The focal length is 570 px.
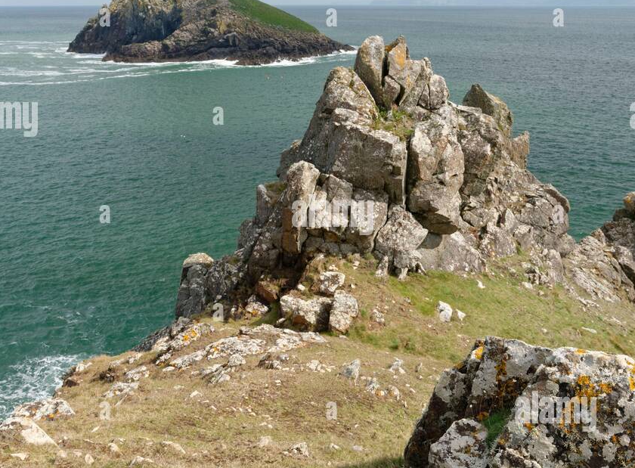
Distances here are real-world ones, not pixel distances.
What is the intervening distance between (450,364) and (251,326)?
11.5 m

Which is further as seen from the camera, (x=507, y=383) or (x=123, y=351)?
(x=123, y=351)

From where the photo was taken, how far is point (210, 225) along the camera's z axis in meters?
62.0

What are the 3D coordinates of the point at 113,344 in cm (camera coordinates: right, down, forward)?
(-1551, 839, 4353)

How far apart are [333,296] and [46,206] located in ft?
155

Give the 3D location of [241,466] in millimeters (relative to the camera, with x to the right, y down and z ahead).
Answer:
(-2364, 7260, 17654)

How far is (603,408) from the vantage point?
11477 millimetres

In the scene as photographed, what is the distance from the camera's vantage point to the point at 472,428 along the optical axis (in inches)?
517

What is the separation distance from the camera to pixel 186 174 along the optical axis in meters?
77.9

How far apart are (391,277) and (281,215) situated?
7962mm

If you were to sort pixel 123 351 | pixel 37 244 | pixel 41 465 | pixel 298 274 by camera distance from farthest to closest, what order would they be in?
pixel 37 244, pixel 123 351, pixel 298 274, pixel 41 465

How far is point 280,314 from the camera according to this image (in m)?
33.0

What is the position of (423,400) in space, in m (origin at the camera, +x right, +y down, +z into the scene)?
(4.66, 7.29, 24.67)

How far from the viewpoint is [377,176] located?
119 feet

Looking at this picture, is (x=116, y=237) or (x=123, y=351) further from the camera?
(x=116, y=237)

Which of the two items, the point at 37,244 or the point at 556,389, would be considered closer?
the point at 556,389

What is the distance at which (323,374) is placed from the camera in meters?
26.0

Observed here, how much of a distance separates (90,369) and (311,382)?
1466 centimetres

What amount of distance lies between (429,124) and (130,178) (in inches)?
1951

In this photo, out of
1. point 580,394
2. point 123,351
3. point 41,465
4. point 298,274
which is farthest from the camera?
point 123,351

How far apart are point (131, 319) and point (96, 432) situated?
26302 mm

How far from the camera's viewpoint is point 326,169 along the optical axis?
37002 millimetres

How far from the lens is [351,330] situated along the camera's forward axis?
103ft
